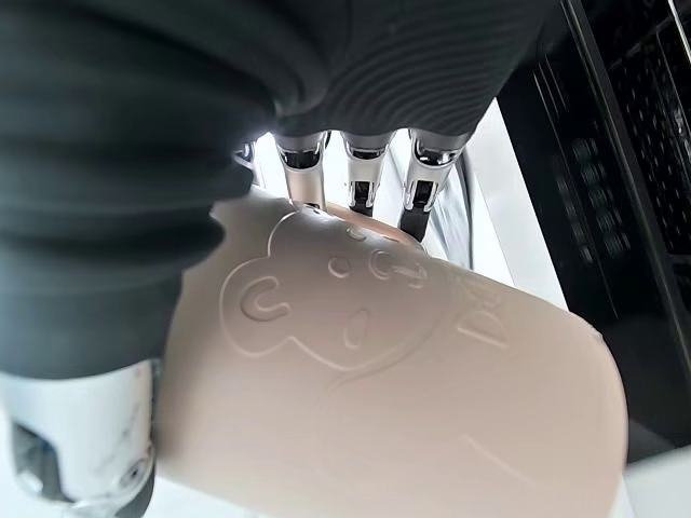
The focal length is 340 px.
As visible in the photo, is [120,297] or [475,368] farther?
[475,368]

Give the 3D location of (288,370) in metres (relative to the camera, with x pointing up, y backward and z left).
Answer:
(-0.023, -0.083, 0.010)

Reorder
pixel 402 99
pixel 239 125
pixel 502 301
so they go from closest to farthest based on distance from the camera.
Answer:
1. pixel 239 125
2. pixel 402 99
3. pixel 502 301

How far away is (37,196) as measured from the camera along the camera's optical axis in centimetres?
4.4

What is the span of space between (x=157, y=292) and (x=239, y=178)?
1.00 inches

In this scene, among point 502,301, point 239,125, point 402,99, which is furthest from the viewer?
point 502,301

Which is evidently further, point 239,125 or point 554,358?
point 554,358

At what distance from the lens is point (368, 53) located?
6.3 centimetres

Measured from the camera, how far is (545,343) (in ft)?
0.31

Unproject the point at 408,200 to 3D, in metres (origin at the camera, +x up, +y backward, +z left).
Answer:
(0.036, -0.159, -0.037)

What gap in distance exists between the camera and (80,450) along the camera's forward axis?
6.3 centimetres

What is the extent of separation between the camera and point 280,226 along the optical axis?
0.10 m

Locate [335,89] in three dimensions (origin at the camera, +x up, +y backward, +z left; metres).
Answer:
(0.039, -0.071, -0.001)

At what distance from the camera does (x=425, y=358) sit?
0.287 ft

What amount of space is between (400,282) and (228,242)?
0.05 m

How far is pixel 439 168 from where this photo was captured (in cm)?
13.5

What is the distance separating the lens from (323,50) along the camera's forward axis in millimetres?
56

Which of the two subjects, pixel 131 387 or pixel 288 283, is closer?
pixel 131 387

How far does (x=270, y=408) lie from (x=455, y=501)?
0.154ft

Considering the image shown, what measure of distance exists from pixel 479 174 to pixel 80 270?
0.39 m

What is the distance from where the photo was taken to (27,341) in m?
0.05

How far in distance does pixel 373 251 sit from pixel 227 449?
64 millimetres

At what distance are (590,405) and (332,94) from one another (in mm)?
99
